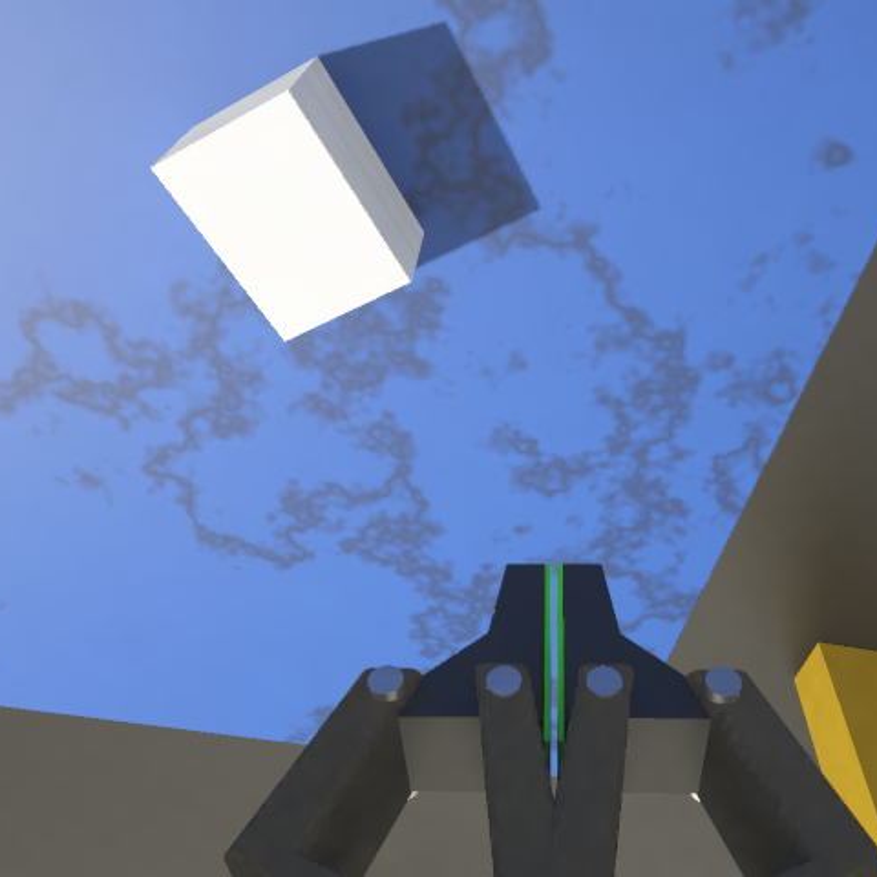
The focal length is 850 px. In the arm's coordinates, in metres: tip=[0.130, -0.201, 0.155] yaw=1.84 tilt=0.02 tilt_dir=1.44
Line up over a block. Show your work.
Block: at (295, 201)
Where the gripper would land: (541, 144)
Offset right in the image ≈ -0.082 m
Offset up in the image ≈ -0.004 m
Image right, in the arm's axes = (cos(yaw), sin(yaw)) = (cos(1.84), sin(1.84)) = (-0.266, 0.964)
Image up, in the arm's axes = (-sin(yaw), cos(yaw)) = (-0.964, -0.266)
Move = offset right · image right + offset up · image up = -0.082 · (-0.266, 0.964) + (-0.004) · (-0.964, -0.266) = (0.026, -0.078) m
New position = tip + move = (0.130, -0.201) + (0.026, -0.078) = (0.156, -0.279) m
Distance to move = √(0.026² + (-0.078)²) = 0.082 m
Lined up before moving (within 0.02 m)? 0.082 ≥ 0.02, so no
